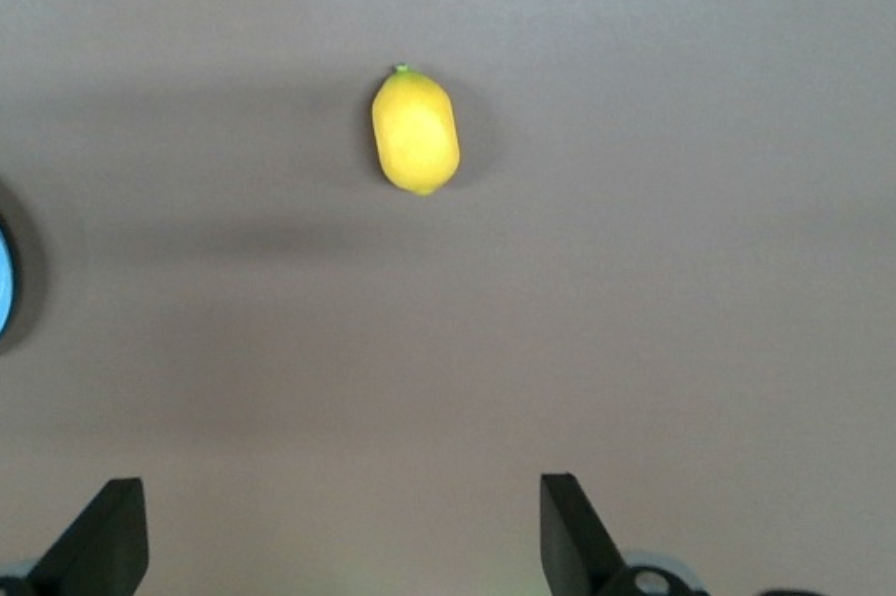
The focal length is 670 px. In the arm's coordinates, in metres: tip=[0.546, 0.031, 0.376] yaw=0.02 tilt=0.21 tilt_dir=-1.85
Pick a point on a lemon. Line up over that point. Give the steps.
Lemon: pixel (418, 132)
Spot straight below the gripper: (396, 180)
Offset right in the picture ~ 0.016 m
Offset up in the picture ~ 0.037 m
Picture right, in the arm's axes = (cos(yaw), sin(yaw)) = (cos(0.02), sin(0.02)) = (1.000, 0.020)
Picture up, in the arm's axes = (-sin(yaw), cos(yaw)) = (-0.020, 1.000)
Move = offset right * picture right + offset up * picture up = 0.016 * (1.000, 0.020) + 0.037 * (-0.020, 1.000) = (0.015, 0.037) m
Goal = tip + move = (0.546, 0.031) + (0.015, 0.037) = (0.561, 0.068) m
Distance to move = sqrt(0.015**2 + 0.037**2) = 0.040 m
Lined up before moving (within 0.02 m)? 0.040 >= 0.02, so no
